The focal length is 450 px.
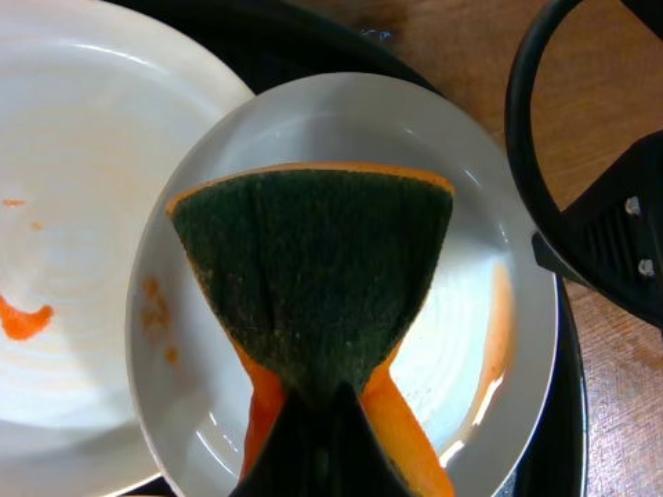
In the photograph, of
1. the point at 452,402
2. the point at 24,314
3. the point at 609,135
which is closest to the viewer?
the point at 24,314

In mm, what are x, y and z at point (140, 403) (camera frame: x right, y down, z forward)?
(-70, 57, 163)

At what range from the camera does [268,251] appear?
8.5 cm

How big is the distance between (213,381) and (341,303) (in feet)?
0.361

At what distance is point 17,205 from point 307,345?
15.3 cm

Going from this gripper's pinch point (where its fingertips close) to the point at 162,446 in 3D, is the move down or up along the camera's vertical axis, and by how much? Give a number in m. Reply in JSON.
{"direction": "down", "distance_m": 0.039}

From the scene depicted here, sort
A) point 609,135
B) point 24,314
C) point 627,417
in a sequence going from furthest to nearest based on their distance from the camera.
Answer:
point 609,135
point 627,417
point 24,314

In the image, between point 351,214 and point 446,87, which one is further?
point 446,87

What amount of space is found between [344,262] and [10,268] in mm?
152

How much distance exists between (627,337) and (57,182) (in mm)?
297

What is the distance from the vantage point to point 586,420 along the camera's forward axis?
210 millimetres

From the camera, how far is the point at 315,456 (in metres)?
0.066

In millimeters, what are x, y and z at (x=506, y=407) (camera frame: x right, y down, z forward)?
(78, 72, 201)

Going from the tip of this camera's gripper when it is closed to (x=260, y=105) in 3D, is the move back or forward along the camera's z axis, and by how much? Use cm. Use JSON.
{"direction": "forward", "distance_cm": 8.0}

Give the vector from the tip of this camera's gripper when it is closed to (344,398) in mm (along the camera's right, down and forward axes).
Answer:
(5, -5, -9)

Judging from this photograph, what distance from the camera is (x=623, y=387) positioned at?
24.6cm

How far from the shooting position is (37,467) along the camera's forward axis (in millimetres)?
158

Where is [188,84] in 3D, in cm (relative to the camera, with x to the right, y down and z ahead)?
(-6.1, -6.9, 18.8)

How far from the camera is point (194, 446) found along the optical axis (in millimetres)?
169

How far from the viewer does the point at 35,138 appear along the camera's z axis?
0.178 m

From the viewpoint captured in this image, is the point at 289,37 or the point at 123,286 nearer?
the point at 123,286

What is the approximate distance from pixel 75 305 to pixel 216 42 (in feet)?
0.423

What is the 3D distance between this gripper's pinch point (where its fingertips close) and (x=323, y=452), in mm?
28

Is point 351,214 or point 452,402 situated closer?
point 351,214

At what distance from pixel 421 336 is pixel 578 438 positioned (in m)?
0.089

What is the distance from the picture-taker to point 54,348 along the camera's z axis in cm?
17.1

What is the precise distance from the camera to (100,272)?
0.179 metres
